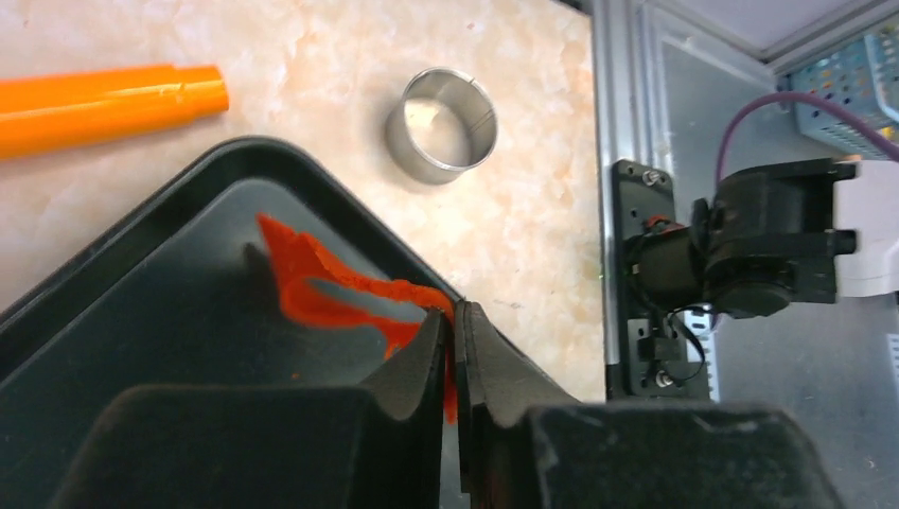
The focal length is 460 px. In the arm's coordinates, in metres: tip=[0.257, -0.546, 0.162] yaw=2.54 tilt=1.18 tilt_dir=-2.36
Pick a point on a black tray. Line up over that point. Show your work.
Black tray: pixel (154, 312)
Going straight down, the gripper lands at: (357, 344)
Error right in the picture: about -0.106 m
Error up in the picture: about 0.011 m
Picture right, in the arm's axes = (cos(yaw), sin(yaw)) = (cos(2.54), sin(2.54)) = (-0.824, 0.566)
Picture up, in the arm's axes = (-sin(yaw), cos(yaw)) = (-0.566, -0.824)
Move = error right * picture right + error up * picture up = -0.106 * (-0.824, 0.566) + 0.011 * (-0.566, -0.824) = (0.081, -0.069) m
Goal = tip + move = (0.257, -0.546) + (0.081, -0.069) = (0.338, -0.615) m
Length of the move = sqrt(0.081^2 + (-0.069)^2) = 0.106 m
Lined up before the move (within 0.02 m)? 0.106 >= 0.02, so no
